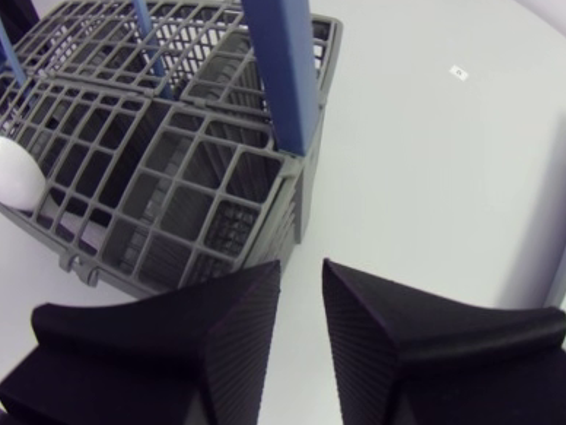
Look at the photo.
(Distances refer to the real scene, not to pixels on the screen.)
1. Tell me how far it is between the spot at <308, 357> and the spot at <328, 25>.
19.3 centimetres.
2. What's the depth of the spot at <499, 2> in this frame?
33.6 centimetres.
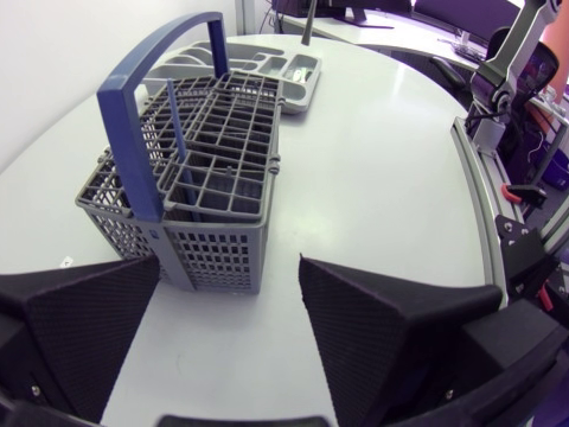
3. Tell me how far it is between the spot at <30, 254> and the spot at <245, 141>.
33.4 centimetres.
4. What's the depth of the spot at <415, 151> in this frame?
42.3 centimetres.
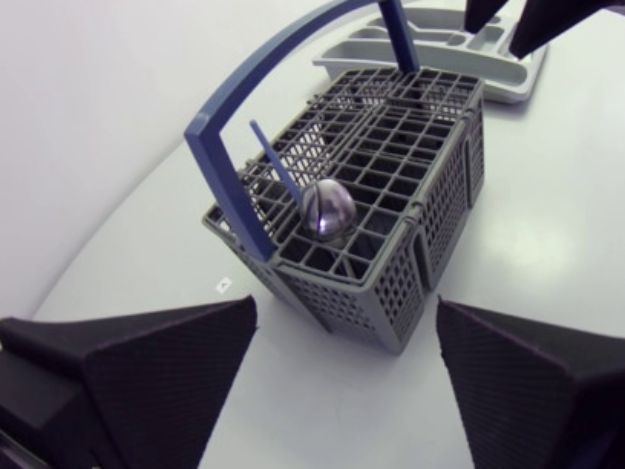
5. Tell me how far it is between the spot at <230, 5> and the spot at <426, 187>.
67.2 centimetres.
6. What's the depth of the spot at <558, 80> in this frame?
38.8 centimetres.
